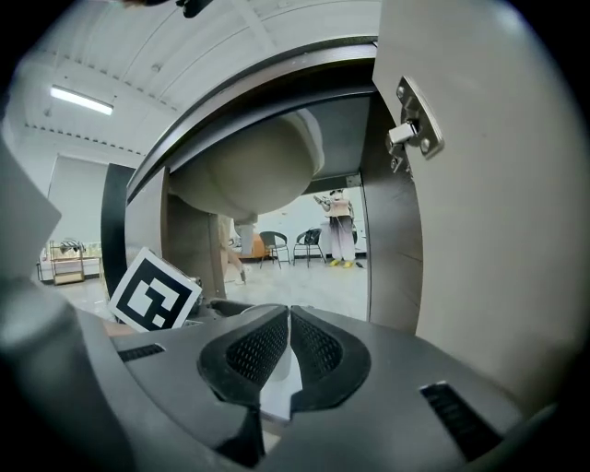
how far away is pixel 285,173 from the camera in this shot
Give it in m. About 0.321 m from the camera.
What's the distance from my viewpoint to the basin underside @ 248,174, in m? It's roughly 0.285 m from the lens.
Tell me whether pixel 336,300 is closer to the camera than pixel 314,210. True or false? True
